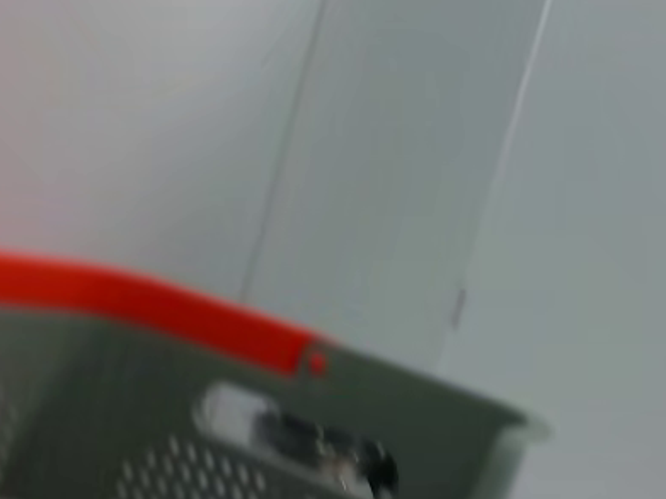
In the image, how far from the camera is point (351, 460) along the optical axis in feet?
2.02

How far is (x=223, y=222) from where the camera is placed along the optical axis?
2.117 ft

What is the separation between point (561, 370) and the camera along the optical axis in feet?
3.17

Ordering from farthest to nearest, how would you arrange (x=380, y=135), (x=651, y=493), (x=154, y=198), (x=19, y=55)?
(x=651, y=493) → (x=380, y=135) → (x=154, y=198) → (x=19, y=55)

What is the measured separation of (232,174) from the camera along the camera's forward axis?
640 millimetres

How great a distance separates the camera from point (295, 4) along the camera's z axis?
651 mm

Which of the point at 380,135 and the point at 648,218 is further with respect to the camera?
the point at 648,218

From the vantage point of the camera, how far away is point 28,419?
49.9cm

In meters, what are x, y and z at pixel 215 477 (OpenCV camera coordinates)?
(-0.056, 0.109, 0.493)

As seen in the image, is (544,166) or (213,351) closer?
(213,351)

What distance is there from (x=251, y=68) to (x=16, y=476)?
273 mm

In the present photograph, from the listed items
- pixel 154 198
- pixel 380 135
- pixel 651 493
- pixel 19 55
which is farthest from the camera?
pixel 651 493

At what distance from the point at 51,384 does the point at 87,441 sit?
0.03 metres

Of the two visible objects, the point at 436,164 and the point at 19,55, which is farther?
the point at 436,164

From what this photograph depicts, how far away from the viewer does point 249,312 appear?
0.50m

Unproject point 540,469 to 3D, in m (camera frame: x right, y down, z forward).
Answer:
(0.195, 0.207, 0.968)

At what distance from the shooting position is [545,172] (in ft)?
3.27

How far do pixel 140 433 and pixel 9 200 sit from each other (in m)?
0.13

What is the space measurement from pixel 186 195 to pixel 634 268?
49.7 cm

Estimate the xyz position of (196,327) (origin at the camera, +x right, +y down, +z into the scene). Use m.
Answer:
(-0.067, 0.038, 0.508)

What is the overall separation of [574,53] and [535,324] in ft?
0.86

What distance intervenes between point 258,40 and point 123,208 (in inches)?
5.49

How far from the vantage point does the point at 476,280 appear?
1020 millimetres
